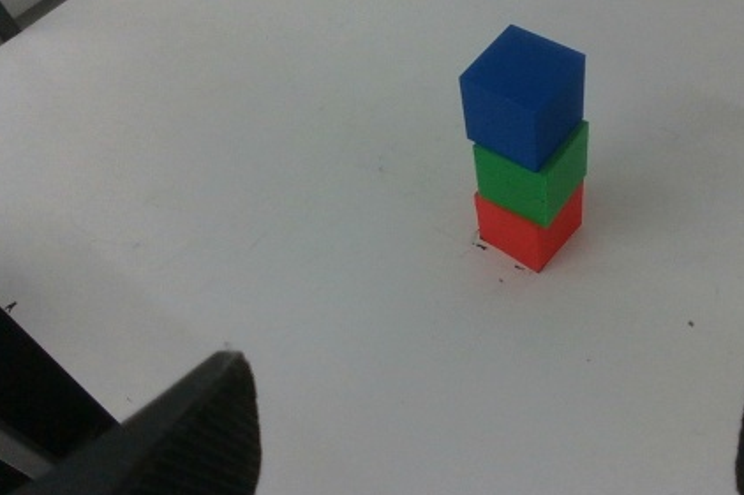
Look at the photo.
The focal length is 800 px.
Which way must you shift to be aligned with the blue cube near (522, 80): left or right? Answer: Right, no doubt.
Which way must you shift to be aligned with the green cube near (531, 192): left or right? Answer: Right, no doubt.
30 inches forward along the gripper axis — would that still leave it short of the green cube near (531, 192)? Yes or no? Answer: no
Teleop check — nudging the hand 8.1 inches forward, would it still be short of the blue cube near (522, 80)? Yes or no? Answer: yes
